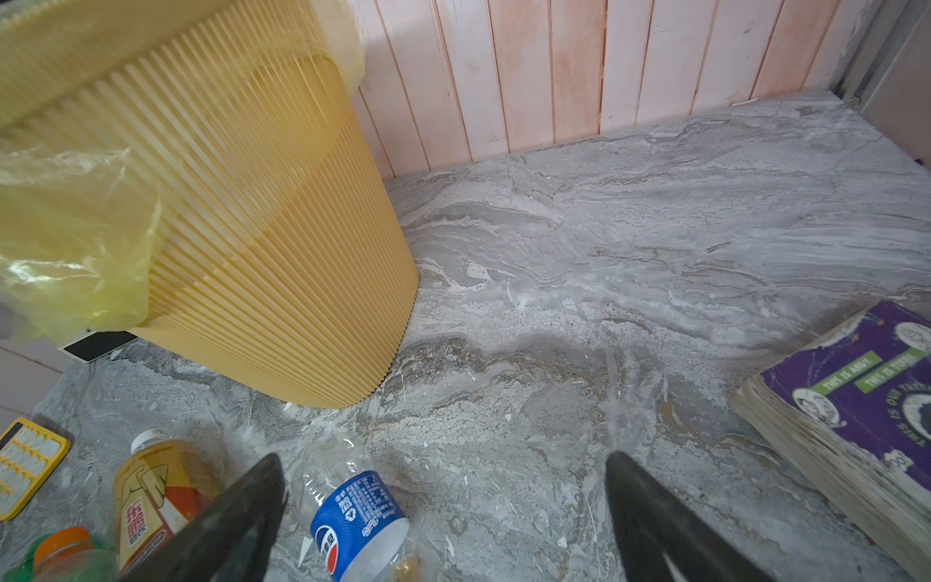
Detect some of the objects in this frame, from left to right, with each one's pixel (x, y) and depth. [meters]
1. orange juice bottle: [165, 482], 0.274 m
2. yellow plastic object: [283, 268], 0.209 m
3. yellow plastic bag: [339, 32], 0.235 m
4. clear plastic Pepsi bottle: [360, 532], 0.210 m

